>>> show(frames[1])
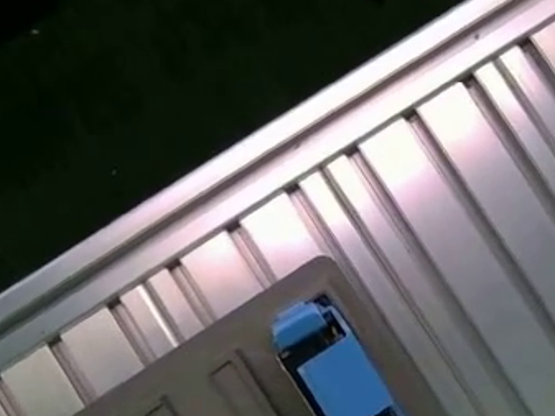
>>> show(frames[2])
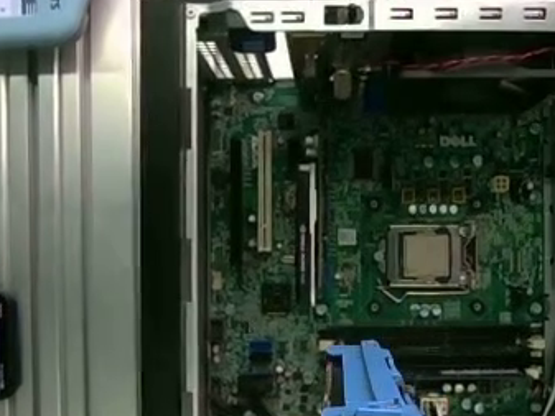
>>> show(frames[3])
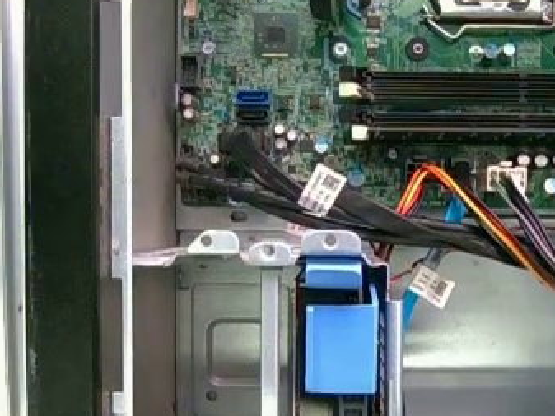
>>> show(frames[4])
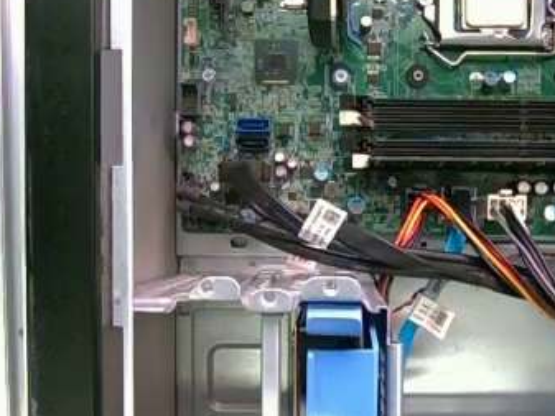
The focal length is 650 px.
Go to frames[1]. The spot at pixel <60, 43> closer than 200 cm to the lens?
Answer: Yep
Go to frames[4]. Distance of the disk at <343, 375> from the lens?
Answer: 18.9 cm
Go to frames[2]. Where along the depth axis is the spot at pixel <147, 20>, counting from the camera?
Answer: 32.9 cm
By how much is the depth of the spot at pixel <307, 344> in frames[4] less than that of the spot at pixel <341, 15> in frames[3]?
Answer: 14.0 cm
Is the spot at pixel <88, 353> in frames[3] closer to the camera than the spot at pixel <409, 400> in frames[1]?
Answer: Yep
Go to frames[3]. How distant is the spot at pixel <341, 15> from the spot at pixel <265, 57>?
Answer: 4.3 cm
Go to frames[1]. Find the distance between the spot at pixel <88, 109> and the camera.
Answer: 116.0 cm
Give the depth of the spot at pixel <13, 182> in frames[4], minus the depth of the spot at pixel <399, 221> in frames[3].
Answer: 10.1 cm
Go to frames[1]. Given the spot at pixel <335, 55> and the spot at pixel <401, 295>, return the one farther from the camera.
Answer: The spot at pixel <335, 55>
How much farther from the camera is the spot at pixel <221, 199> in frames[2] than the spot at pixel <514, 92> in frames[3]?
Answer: 16.1 cm
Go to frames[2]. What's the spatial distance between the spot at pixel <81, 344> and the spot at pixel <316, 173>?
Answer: 23.0 cm
